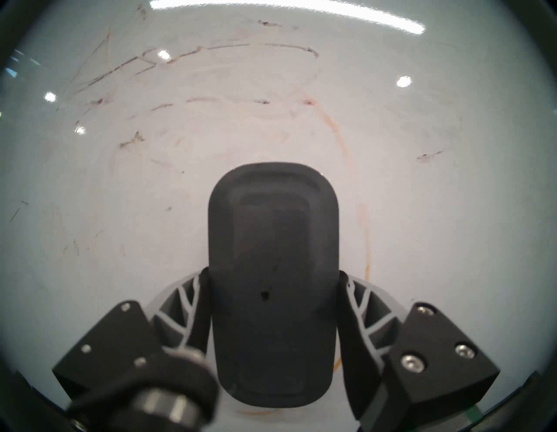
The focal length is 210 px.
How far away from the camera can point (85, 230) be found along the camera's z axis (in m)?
0.133

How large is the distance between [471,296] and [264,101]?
204mm

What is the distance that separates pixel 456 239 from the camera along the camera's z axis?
0.432ft

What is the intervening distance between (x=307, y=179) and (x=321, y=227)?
0.022 meters

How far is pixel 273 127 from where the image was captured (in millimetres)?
135

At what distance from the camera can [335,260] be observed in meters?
0.095

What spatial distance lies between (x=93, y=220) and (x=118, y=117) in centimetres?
7.6

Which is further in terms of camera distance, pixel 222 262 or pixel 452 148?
pixel 452 148

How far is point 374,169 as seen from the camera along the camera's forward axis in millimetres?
134

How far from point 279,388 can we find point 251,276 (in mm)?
59

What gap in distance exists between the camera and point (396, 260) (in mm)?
132

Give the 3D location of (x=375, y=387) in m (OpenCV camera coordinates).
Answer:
(0.029, 0.051, 0.054)

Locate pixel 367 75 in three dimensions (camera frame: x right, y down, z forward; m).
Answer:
(0.063, -0.097, 0.135)

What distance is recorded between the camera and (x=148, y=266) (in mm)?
133

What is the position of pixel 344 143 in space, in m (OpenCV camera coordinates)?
(0.044, -0.046, 0.134)

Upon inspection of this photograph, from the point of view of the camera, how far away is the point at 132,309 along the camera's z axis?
0.067 meters

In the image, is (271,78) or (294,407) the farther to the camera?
(271,78)

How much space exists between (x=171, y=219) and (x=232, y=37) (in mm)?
136

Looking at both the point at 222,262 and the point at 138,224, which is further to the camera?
the point at 138,224

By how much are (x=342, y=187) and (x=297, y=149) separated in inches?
1.48

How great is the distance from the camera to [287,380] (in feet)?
0.306
